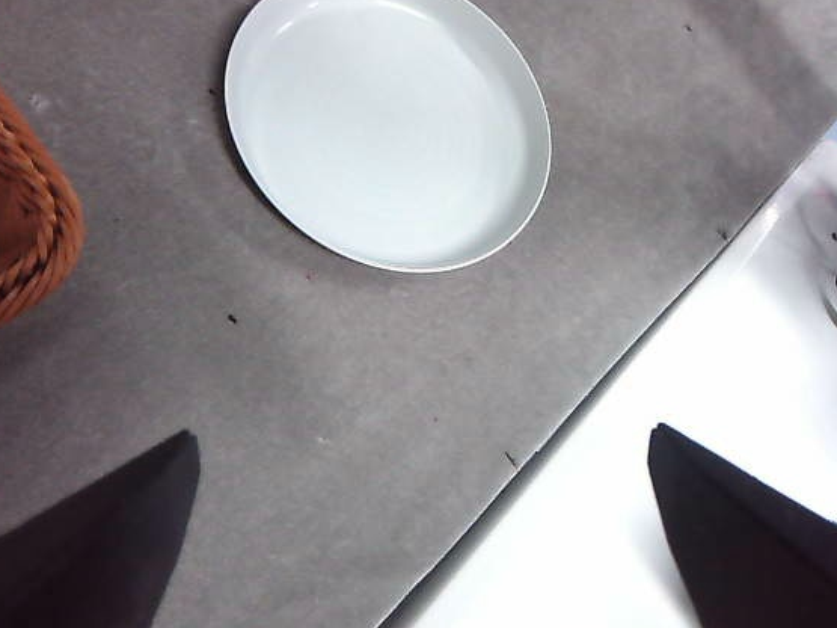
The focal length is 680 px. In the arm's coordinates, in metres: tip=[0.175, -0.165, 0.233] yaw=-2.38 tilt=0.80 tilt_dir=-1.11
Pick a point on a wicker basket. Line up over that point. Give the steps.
Wicker basket: pixel (8, 219)
Where the gripper would land: (290, 523)
Gap right in the image ≈ -0.124 m
Gap up in the image ≈ 0.109 m
Image right, in the arm's axes = (cos(yaw), sin(yaw)) = (cos(-2.38), sin(-2.38)) = (-0.724, -0.690)
Image up, in the arm's axes = (-sin(yaw), cos(yaw)) = (0.690, -0.724)
Move = gap right × image right + gap up × image up = -0.124 × (-0.724, -0.690) + 0.109 × (0.690, -0.724) = (0.165, 0.007) m
Goal = tip + move = (0.175, -0.165) + (0.165, 0.007) = (0.340, -0.158) m
Length of the move = √(0.165² + 0.007²) = 0.165 m
Lined up to begin with (within 0.02 m)? 0.165 ≥ 0.02, so no
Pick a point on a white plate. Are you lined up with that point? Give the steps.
White plate: pixel (389, 121)
Where the gripper would land: (290, 523)
Gap right in the image ≈ 0.038 m
Gap up in the image ≈ 0.217 m
Image right, in the arm's axes = (cos(yaw), sin(yaw)) = (cos(-2.38), sin(-2.38)) = (-0.724, -0.690)
Image up, in the arm's axes = (-sin(yaw), cos(yaw)) = (0.690, -0.724)
Move = gap right × image right + gap up × image up = 0.038 × (-0.724, -0.690) + 0.217 × (0.690, -0.724) = (0.122, -0.183) m
Goal = tip + move = (0.175, -0.165) + (0.122, -0.183) = (0.297, -0.348) m
Length of the move = √(0.122² + (-0.183)²) = 0.220 m
Lined up (within 0.02 m)? 0.220 ≥ 0.02, so no
